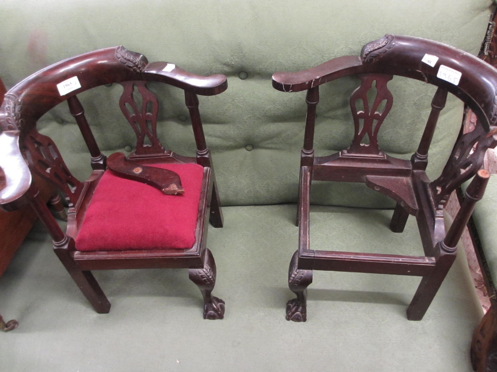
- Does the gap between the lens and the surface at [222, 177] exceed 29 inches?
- yep
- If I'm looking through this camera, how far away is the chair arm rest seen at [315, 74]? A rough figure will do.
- 42 inches
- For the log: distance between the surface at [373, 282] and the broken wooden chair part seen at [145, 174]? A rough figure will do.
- 23 inches
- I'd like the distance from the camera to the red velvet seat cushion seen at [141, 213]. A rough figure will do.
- 43 inches
